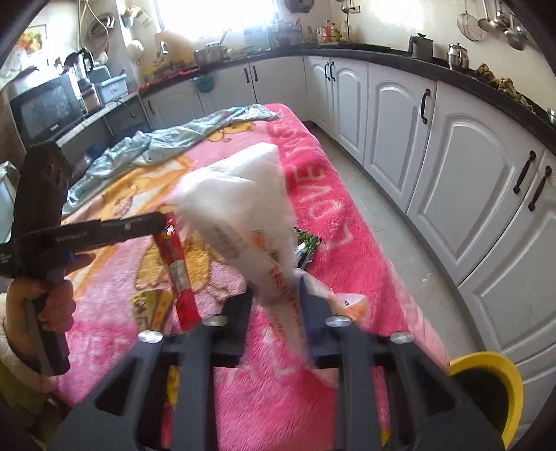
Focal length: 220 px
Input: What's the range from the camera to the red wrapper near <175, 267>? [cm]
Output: I'd say 17.5 cm.
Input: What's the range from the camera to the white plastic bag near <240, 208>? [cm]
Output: I'd say 9.2 cm.
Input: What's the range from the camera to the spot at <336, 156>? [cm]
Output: I'd say 137.8 cm.
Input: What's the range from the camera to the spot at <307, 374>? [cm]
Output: I'd say 14.5 cm.
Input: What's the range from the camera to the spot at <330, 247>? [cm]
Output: I'd say 22.9 cm.
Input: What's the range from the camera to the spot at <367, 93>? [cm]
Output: I'd say 80.1 cm.
